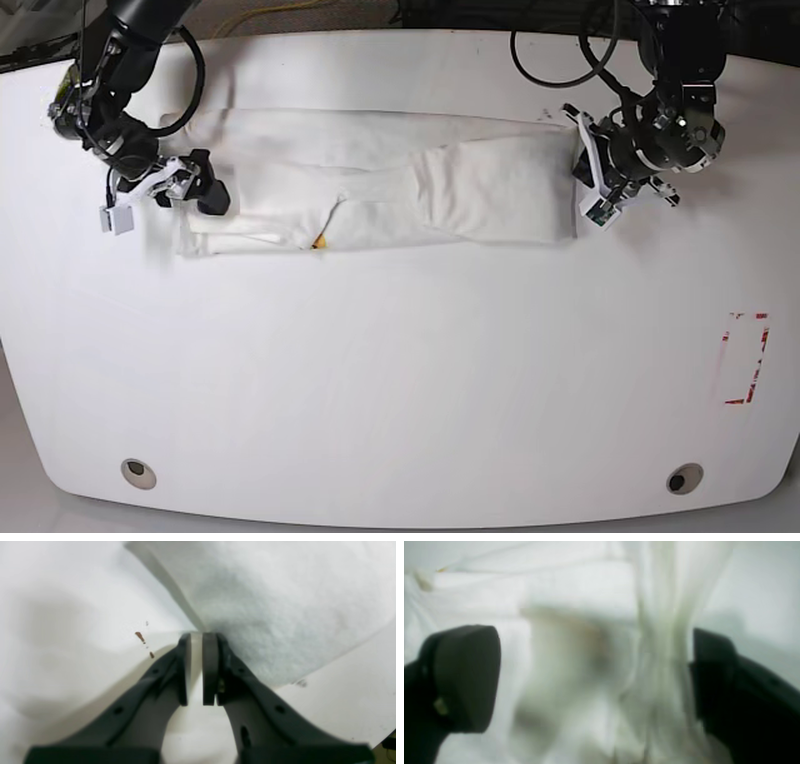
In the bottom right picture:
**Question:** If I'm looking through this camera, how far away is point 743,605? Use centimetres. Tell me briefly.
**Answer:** Seen from the camera, point 743,605 lies at a depth of 10.9 cm.

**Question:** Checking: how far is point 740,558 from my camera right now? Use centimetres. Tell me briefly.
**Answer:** From where the picture was taken, point 740,558 is about 11.1 cm away.

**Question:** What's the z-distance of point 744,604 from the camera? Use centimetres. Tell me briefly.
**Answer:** The estimated depth of point 744,604 from the camera is 10.9 cm.

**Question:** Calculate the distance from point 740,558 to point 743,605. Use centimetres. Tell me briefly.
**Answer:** In the real scene, point 740,558 and point 743,605 are separated by 2.0 cm, point to point.

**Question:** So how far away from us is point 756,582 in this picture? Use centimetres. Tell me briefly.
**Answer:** The z-distance from the camera to point 756,582 is 10.7 cm.

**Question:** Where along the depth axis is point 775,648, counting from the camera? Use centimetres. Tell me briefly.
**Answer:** Along the camera's viewing axis, point 775,648 is 10.3 cm out.

